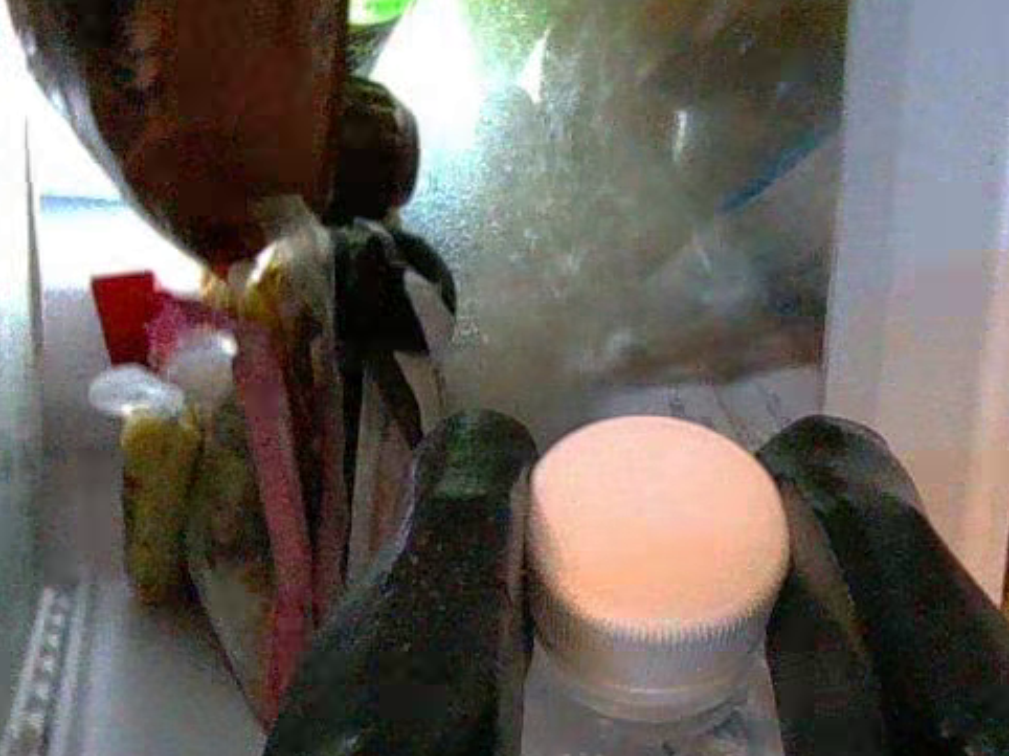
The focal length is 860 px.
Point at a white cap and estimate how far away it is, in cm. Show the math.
Position in the image: (656, 520)
Edge pixels: (659, 417), (659, 719)
Apparent size = 719 - 417 = 302 px
Real size ≈ 3.2 cm
Depth = focal length · real size / apparent size = 860 · 3.2 / 302 = 9.1 cm
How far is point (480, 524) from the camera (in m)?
0.078
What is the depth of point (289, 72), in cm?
29.3
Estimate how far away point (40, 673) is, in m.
0.355
